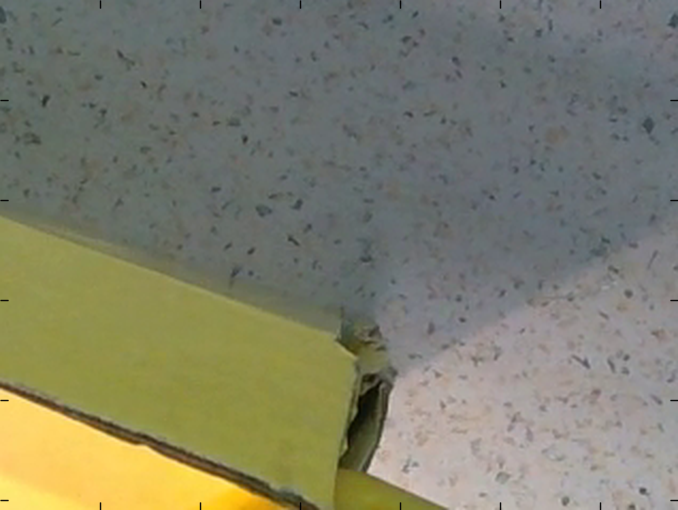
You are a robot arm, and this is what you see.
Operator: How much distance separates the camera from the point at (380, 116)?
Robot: 24 centimetres
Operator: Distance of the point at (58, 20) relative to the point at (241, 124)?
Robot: 6 centimetres
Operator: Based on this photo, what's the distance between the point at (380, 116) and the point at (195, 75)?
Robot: 5 centimetres
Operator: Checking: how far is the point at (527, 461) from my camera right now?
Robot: 23 centimetres
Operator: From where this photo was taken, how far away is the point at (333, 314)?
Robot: 23 centimetres
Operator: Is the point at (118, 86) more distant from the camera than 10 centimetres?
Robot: Yes
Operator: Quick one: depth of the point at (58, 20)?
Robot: 24 centimetres
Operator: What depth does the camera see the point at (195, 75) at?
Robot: 24 centimetres
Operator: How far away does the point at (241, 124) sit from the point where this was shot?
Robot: 24 centimetres
